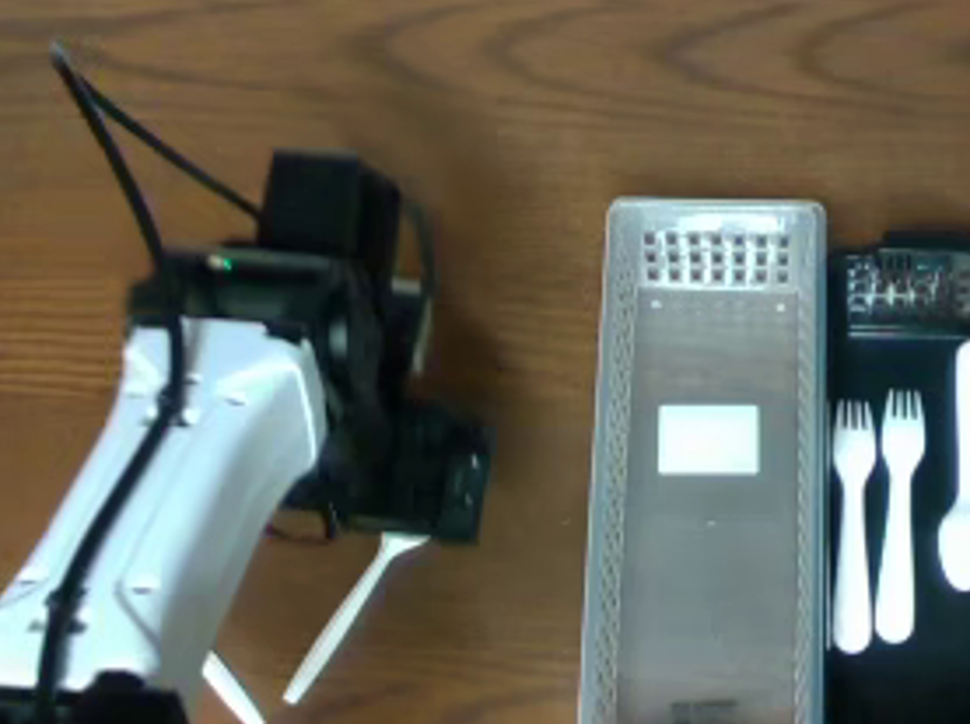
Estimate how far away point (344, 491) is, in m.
0.751
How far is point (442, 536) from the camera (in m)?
0.790
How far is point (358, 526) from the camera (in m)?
0.782
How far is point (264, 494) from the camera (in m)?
0.569
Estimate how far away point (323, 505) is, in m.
0.770
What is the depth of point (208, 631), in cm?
52.4
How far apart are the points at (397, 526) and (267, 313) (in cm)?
20.3
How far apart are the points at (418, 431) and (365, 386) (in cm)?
13.7
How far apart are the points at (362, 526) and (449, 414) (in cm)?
6.9
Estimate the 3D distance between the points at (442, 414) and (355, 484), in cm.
6.2
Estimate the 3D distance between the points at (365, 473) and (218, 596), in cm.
21.7
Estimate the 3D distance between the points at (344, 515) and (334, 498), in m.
0.015
